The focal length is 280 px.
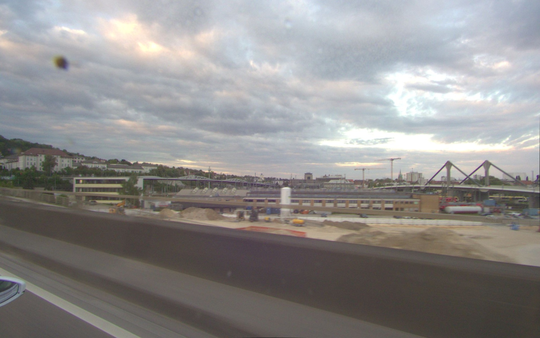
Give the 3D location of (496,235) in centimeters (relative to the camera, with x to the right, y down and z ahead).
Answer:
(5402, 1416, 6598)

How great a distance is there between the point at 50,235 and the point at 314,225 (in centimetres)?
6555

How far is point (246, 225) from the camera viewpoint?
6653cm

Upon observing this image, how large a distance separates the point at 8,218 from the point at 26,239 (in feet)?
9.31

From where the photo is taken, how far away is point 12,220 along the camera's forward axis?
7399 millimetres

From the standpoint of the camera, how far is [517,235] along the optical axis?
66941mm

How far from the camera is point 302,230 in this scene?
62076 mm

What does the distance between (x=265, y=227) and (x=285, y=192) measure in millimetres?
17660

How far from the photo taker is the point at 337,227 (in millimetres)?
67644

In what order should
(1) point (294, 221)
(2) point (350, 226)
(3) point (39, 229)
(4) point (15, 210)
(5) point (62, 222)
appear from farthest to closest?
(2) point (350, 226)
(1) point (294, 221)
(4) point (15, 210)
(3) point (39, 229)
(5) point (62, 222)

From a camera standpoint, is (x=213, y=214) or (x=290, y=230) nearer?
(x=290, y=230)

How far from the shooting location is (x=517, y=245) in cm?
5206

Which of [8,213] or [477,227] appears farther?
[477,227]

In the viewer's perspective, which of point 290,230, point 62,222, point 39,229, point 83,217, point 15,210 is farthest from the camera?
point 290,230

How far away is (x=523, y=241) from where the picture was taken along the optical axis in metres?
58.3

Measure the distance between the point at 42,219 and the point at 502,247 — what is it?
63.7 metres

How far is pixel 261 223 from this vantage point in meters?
71.6

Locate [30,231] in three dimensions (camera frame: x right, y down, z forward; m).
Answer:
(-5.79, 1.32, 6.66)

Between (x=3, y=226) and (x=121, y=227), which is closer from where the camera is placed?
(x=121, y=227)

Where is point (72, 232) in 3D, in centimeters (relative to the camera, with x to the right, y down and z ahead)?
(-404, 114, 563)

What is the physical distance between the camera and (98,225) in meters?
5.19

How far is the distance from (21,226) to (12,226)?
0.53 m

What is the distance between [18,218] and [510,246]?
6740 cm
